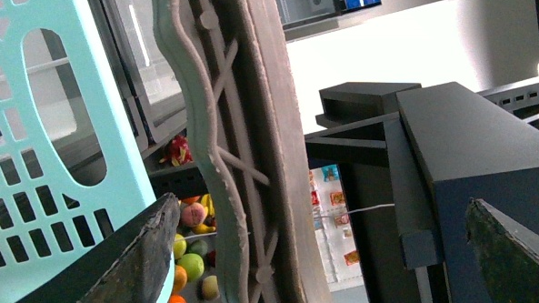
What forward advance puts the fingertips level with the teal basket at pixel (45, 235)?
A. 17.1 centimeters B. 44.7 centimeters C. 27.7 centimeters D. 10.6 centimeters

D. 10.6 centimeters

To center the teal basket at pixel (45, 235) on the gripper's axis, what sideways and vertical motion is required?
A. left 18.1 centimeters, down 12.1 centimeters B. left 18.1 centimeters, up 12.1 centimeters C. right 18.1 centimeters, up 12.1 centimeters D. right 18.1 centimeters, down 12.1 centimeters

A. left 18.1 centimeters, down 12.1 centimeters

